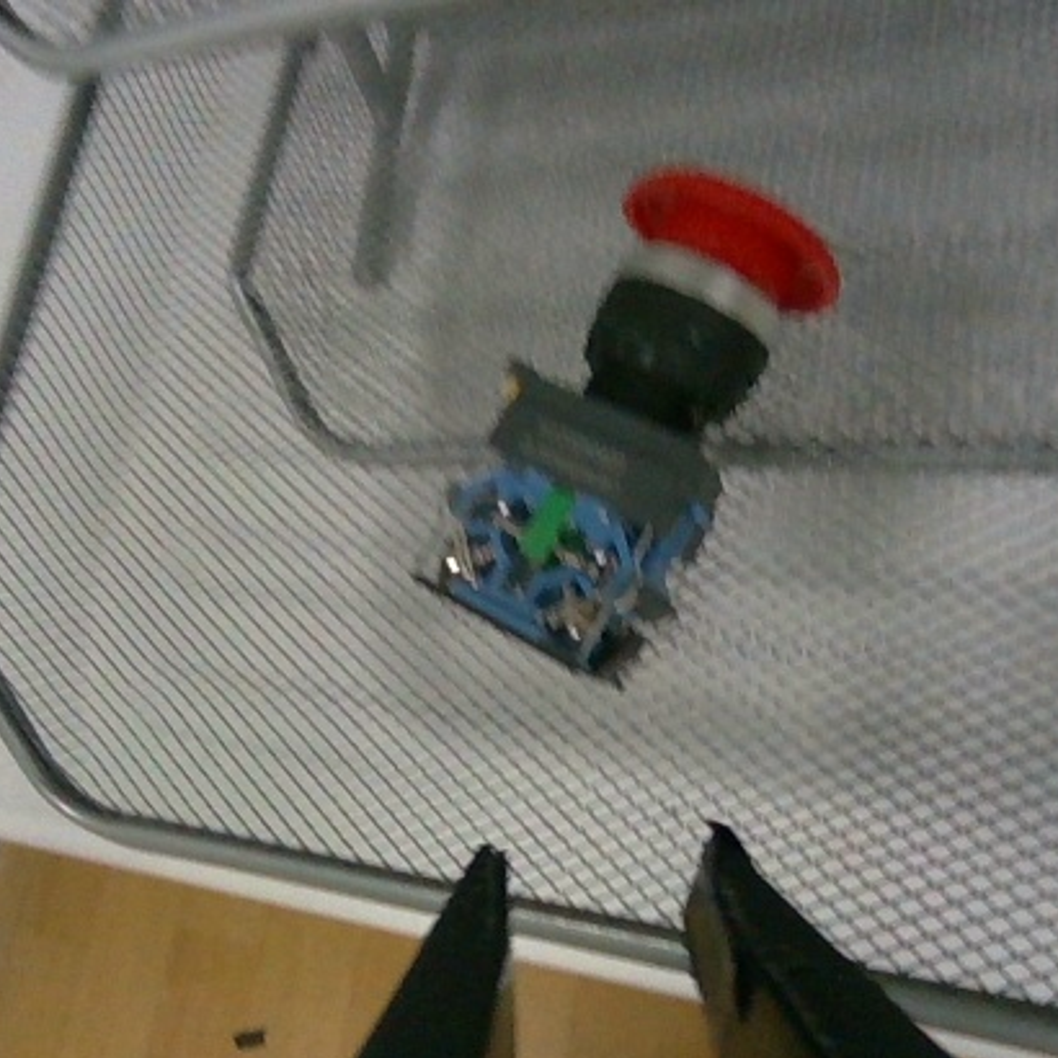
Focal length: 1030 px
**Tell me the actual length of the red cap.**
Looks like 37 millimetres.

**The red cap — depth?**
The depth is 161 millimetres.

